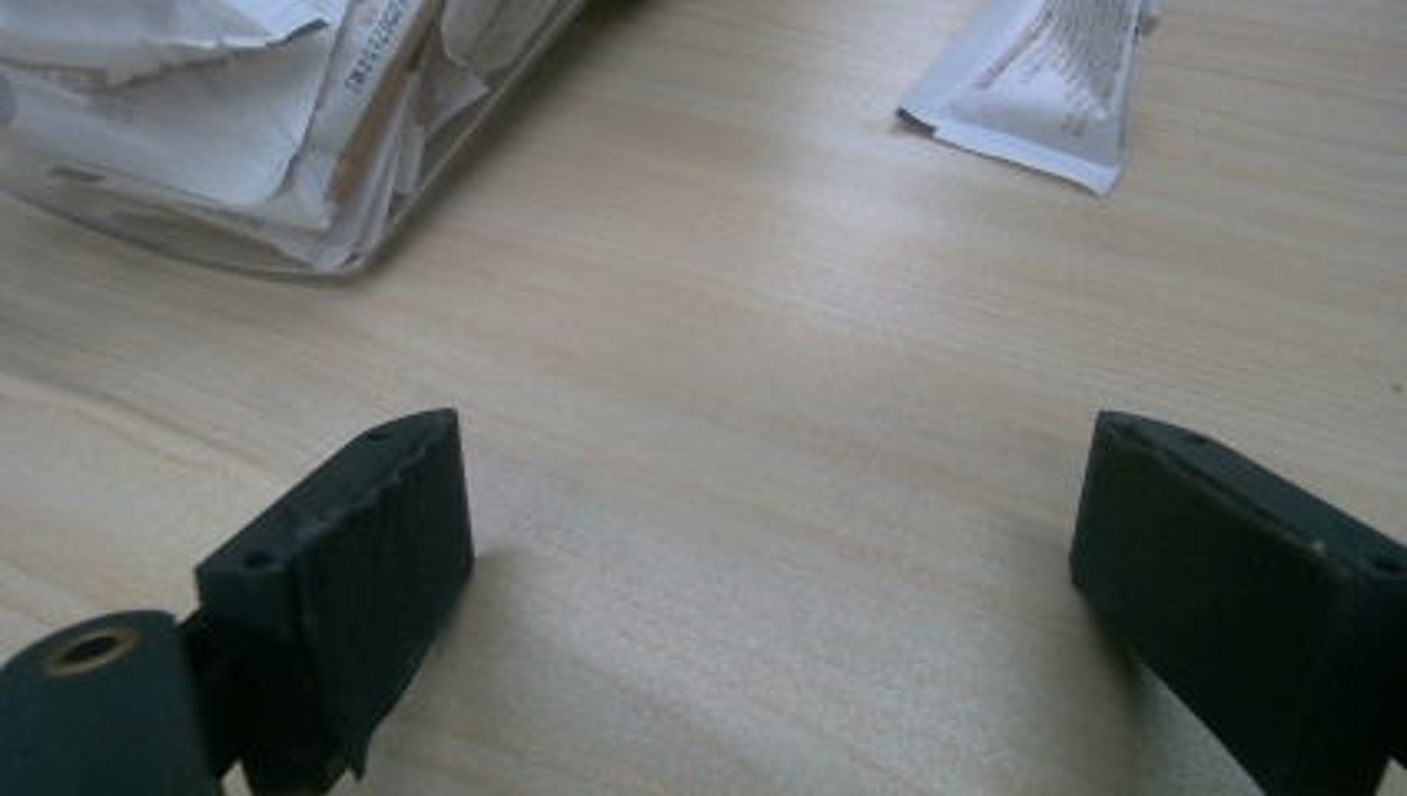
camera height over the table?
9.6 cm.
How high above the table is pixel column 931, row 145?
0.0 cm.
